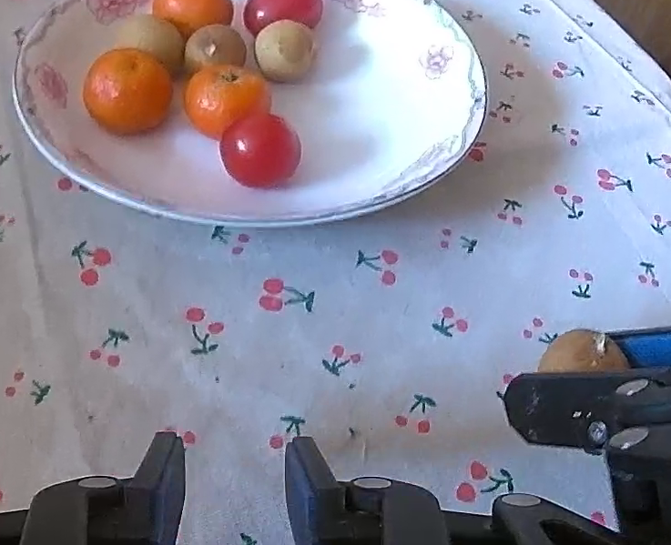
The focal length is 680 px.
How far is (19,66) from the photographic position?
0.765ft

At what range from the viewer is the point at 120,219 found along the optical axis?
23.8 centimetres

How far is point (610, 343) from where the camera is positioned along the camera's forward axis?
0.575 ft

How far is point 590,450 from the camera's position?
0.15 meters

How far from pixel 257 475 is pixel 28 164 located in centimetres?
15.3

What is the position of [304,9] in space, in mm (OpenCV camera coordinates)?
(-11, -117, 288)

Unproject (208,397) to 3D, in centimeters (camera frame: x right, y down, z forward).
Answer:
(-3.8, 3.8, 20.4)

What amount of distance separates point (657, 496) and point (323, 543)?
5.5 cm

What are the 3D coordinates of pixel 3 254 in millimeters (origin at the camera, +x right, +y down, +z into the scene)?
(-117, -7, 221)

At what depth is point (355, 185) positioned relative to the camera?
0.831 ft

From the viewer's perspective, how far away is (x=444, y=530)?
90 mm

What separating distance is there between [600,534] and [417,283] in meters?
0.16

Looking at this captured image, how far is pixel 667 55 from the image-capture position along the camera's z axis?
75.3 cm

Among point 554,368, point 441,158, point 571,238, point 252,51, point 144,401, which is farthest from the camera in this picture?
point 252,51

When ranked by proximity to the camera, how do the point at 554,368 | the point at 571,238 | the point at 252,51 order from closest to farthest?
the point at 554,368 < the point at 571,238 < the point at 252,51

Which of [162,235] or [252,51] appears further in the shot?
[252,51]

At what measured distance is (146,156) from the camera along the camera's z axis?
24.8 centimetres

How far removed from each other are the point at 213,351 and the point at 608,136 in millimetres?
210

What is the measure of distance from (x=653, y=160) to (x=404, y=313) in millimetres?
163

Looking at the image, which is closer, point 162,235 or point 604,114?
point 162,235

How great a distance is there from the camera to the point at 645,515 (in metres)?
0.10

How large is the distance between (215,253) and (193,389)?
0.176 ft

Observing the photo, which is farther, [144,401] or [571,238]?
[571,238]
